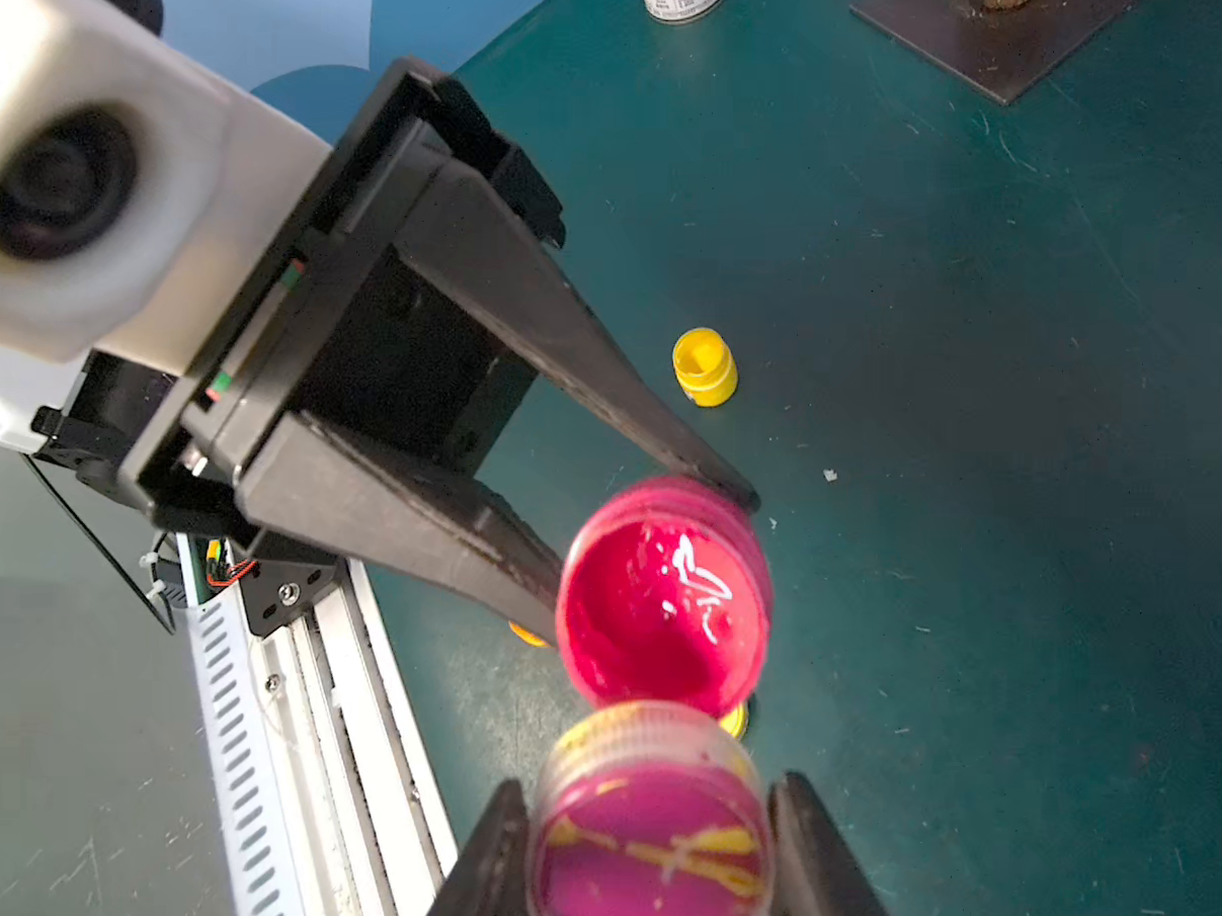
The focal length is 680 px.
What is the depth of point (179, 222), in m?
0.084
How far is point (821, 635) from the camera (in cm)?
33.6
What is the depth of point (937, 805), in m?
0.295
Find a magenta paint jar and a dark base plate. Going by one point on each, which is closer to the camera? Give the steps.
Magenta paint jar: at (652, 820), depth ≈ 8.2 cm
Dark base plate: at (996, 49), depth ≈ 43.5 cm
Comparison: 8.2 < 43.5
Closer: magenta paint jar
